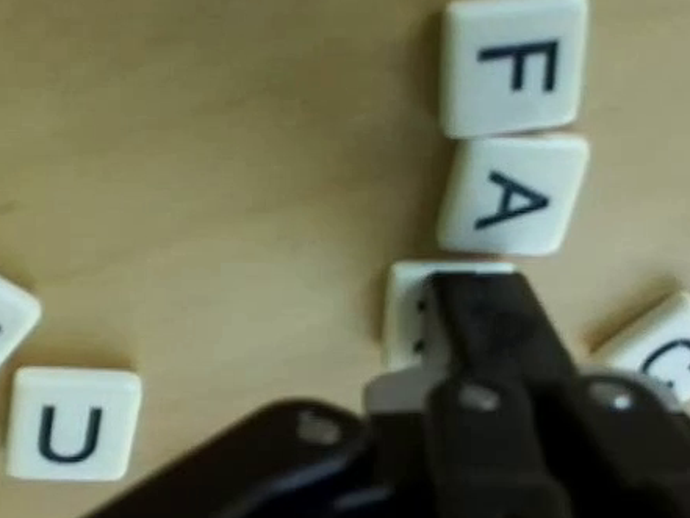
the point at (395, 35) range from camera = 0.150 m.
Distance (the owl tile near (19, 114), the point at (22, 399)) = Not in this picture.
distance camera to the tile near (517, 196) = 0.164 m.
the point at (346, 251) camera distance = 0.167 m.
